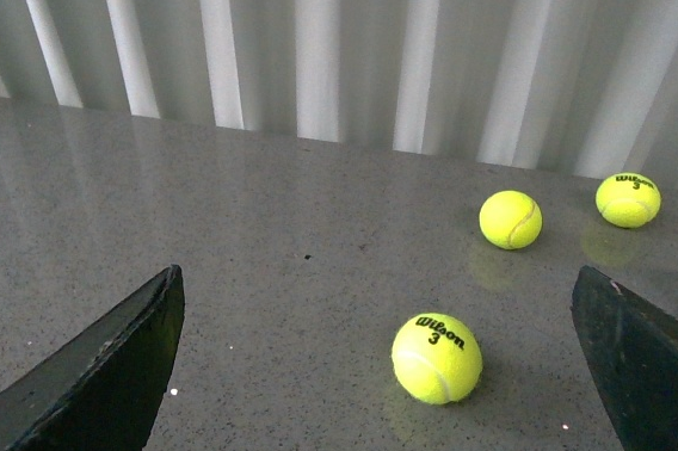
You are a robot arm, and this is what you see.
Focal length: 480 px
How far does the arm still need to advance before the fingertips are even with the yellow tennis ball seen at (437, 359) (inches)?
6.4 in

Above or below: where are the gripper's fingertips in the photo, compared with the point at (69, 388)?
above

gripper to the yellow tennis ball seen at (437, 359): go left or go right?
right

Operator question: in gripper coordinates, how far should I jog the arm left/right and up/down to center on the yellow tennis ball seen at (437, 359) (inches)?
right: 2.8 in, down: 8.6 in

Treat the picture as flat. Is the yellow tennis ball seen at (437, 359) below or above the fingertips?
below

